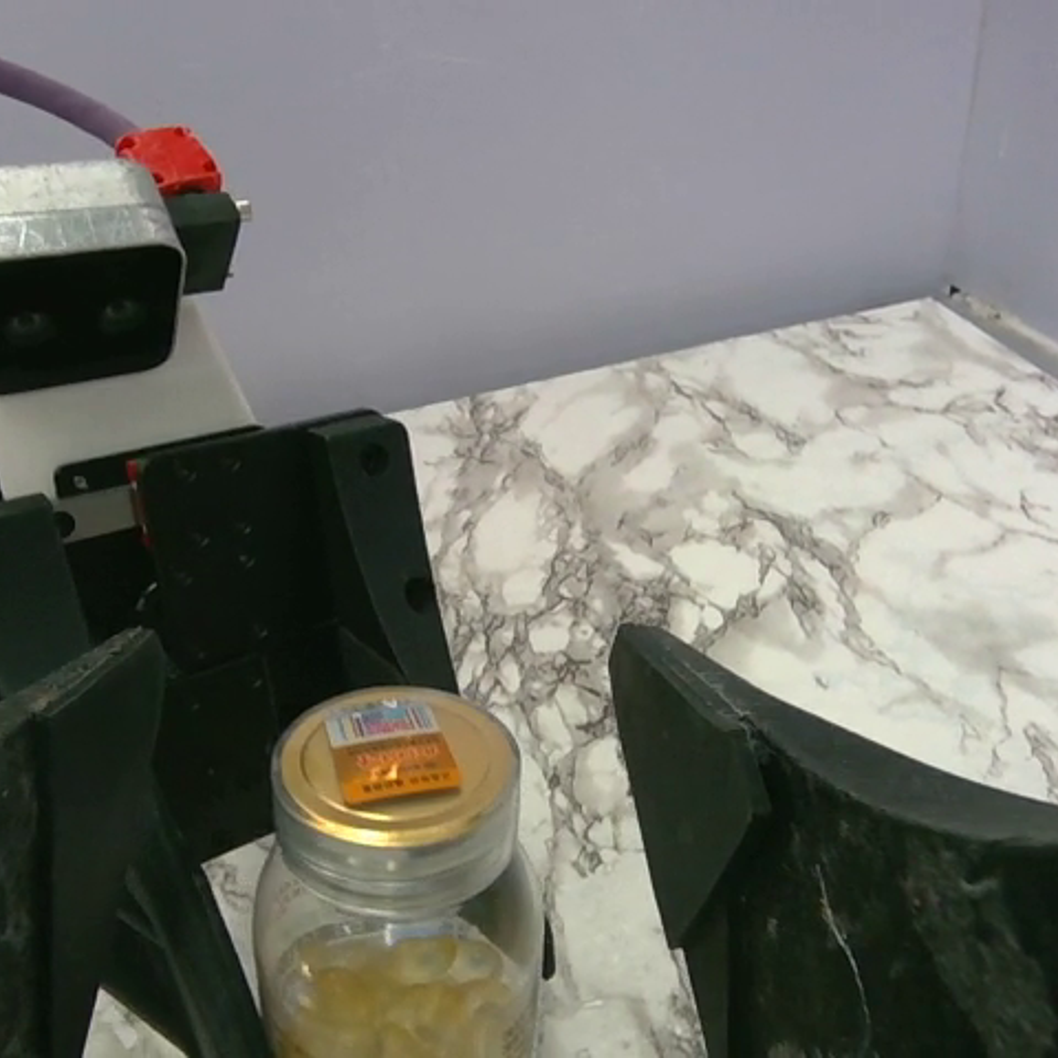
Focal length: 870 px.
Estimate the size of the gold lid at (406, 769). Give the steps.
Physical size ≈ 3.8 cm
Opposite edges: (276, 769), (519, 769)
Apparent size = 519 - 276 = 243 px
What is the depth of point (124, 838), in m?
0.13
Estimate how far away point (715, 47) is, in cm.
59.4
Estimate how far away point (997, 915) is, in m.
0.05
